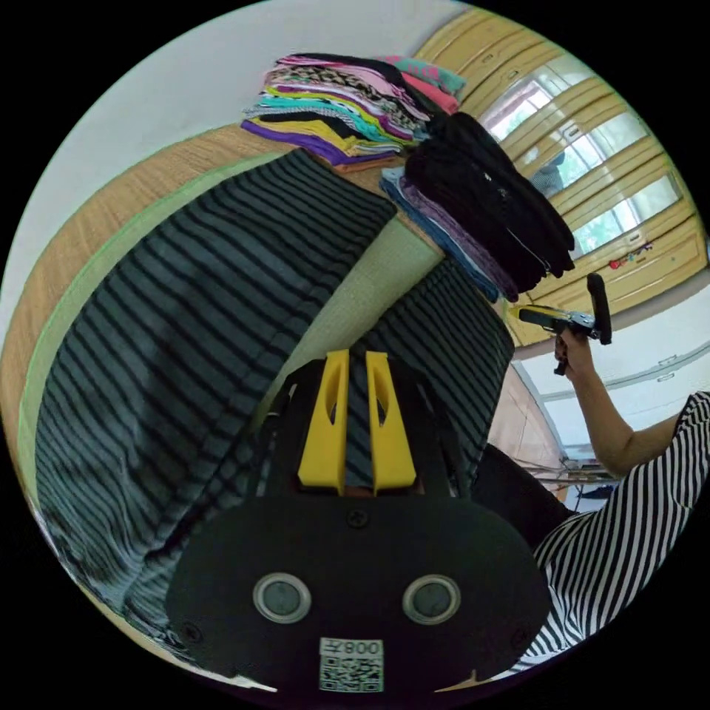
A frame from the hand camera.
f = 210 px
the point at (449, 399) range from camera ... 29.7 cm.
depth of the point at (492, 401) ... 34.8 cm.
farther one between the point at (346, 257) and the point at (268, 336) ... The point at (346, 257).
the point at (259, 354) camera depth ... 21.8 cm.
